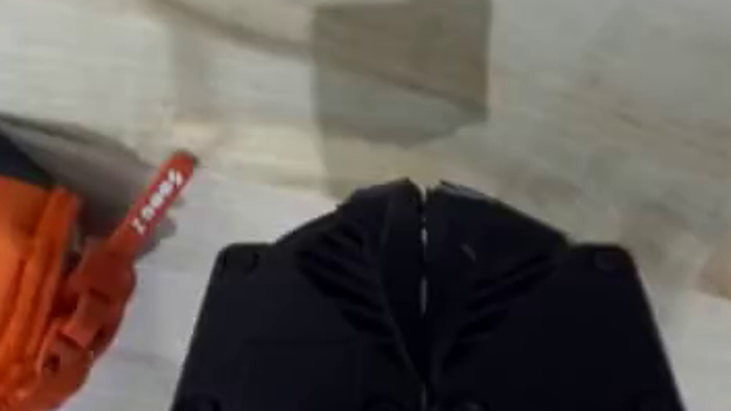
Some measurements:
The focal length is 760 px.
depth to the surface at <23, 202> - 20.7 cm
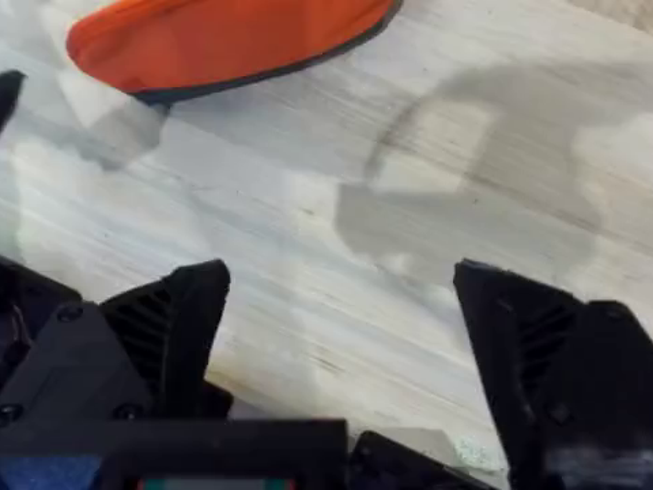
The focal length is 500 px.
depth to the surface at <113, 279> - 48.0 cm
